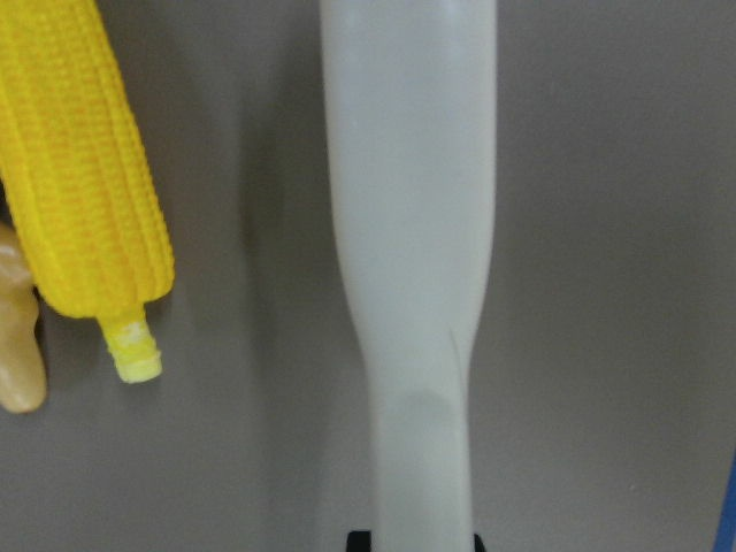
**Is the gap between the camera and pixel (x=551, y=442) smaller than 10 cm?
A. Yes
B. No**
B.

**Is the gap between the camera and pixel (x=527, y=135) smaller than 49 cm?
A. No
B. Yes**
B.

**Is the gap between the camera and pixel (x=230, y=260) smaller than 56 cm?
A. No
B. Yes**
B.

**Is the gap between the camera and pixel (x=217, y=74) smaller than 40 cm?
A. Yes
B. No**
A.

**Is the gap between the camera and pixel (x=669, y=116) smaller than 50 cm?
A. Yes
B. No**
A.

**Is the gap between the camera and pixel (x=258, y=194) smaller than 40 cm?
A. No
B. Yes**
B.

